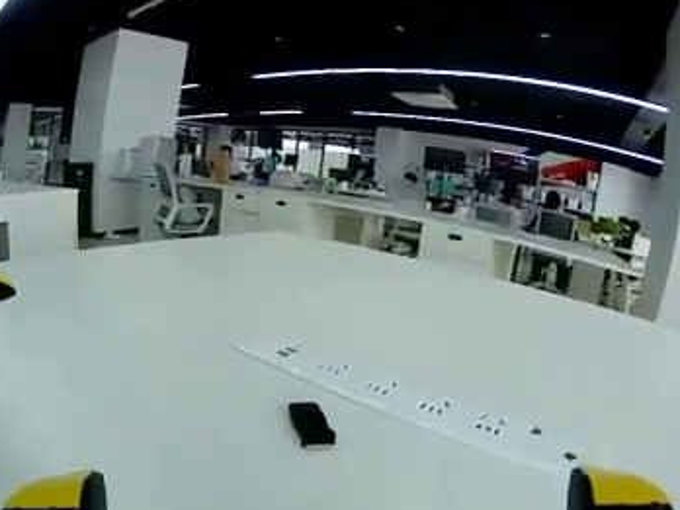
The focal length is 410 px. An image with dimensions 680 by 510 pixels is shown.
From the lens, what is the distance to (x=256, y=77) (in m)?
5.328

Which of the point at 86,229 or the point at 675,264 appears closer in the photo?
the point at 675,264

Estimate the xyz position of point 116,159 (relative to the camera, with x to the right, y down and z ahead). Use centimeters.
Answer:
(-258.1, -117.9, 423.7)

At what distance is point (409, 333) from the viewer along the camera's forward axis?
419mm

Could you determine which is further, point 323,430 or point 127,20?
point 127,20

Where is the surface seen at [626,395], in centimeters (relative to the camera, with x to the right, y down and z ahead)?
(27.5, 12.5, 30.8)

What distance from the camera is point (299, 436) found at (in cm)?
21.9

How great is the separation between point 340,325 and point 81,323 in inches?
10.07

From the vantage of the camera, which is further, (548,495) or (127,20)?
(127,20)

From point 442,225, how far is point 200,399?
2.084m

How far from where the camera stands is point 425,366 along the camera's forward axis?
1.110 ft

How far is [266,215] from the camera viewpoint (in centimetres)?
288.6

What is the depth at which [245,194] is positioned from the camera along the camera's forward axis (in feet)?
9.847

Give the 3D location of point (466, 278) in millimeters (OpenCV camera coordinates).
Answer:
(231, 40, 736)

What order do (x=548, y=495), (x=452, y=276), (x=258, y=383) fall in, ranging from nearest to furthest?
1. (x=548, y=495)
2. (x=258, y=383)
3. (x=452, y=276)

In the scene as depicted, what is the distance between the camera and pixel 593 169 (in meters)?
4.724

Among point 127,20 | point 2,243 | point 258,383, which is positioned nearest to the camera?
point 258,383

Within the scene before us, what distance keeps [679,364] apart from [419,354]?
39.4 cm

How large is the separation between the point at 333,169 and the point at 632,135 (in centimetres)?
412.5

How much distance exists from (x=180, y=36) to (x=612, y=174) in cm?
588.4

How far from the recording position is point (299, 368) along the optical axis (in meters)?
0.306

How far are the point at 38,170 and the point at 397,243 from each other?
491.8 centimetres

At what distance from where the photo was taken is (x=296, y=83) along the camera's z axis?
514.8cm
